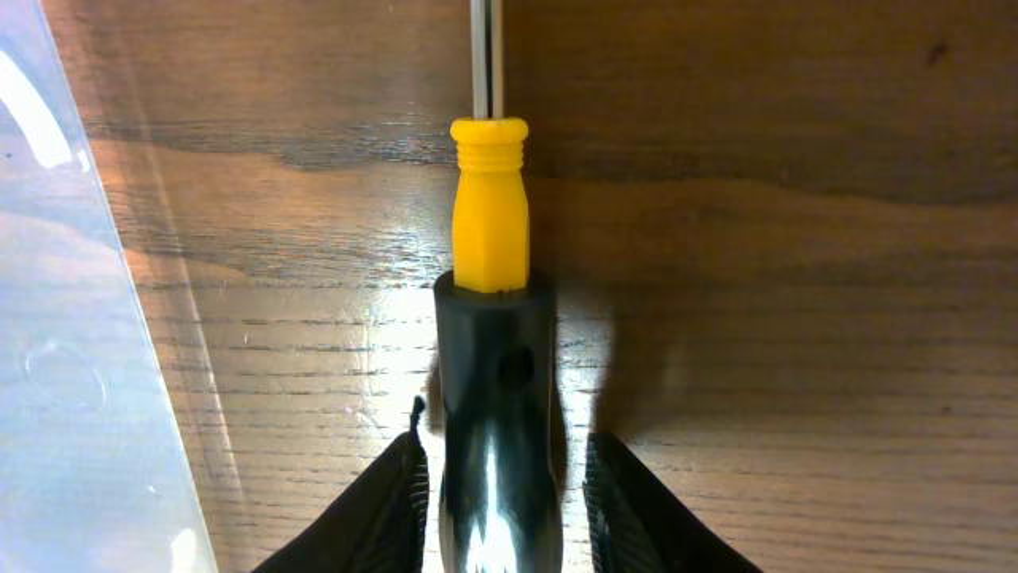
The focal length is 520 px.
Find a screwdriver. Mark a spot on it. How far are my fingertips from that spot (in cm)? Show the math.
Where the fingertips would meet: at (503, 474), depth ≈ 9.5 cm
Screwdriver: at (500, 518), depth ≈ 8.3 cm
Forward = object depth - fingertip depth = 8.3 - 9.5 = -1.2 cm
Right of the fingertips ≈ 0.0 cm
Down from the fingertips ≈ 0.3 cm
Distance = √(forward² + right² + down²) = √((-1.2)² + 0.0² + 0.3²) = 1.2 cm
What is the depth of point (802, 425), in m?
0.093
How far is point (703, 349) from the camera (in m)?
0.089
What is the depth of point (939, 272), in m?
0.079
